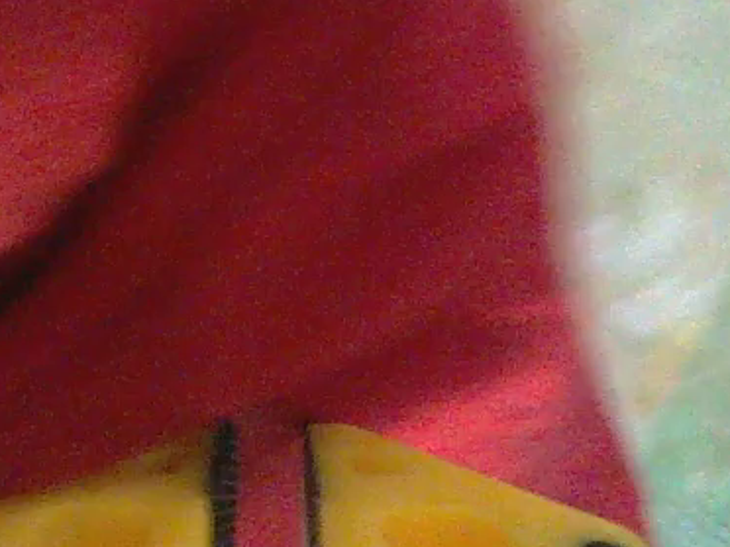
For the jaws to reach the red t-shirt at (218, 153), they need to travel 1 centimeter left, 3 centimeters up and 1 centimeter forward.
